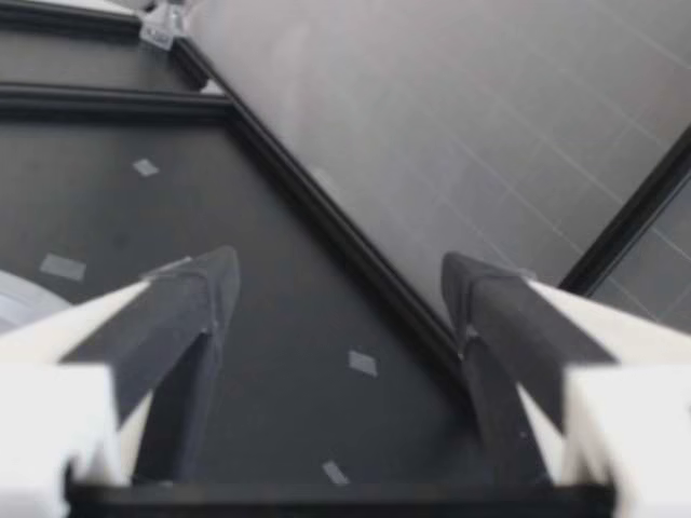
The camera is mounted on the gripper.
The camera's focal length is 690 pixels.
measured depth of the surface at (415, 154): 0.651 m
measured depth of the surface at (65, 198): 0.563 m
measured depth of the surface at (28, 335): 0.075 m
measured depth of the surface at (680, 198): 0.482 m
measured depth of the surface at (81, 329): 0.077 m
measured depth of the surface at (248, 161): 0.757 m
